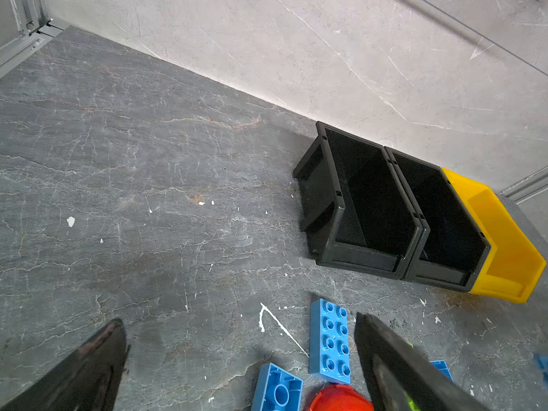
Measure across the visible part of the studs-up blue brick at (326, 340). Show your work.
Actual size ≈ 3.9 cm
Edges: (310, 340), (348, 341)
Apparent size = √((348 - 310)² + (341 - 340)²) = 38 px
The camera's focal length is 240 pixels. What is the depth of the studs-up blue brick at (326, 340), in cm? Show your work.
Depth = focal length × actual size / apparent size = 240 × 3.9 / 38 = 24.6 cm
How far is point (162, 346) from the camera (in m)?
0.197
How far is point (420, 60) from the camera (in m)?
0.448
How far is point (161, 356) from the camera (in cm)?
19.3
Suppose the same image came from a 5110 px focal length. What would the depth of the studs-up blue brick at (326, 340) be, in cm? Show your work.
Depth = focal length × actual size / apparent size = 5110 × 3.9 / 38 = 524.4 cm
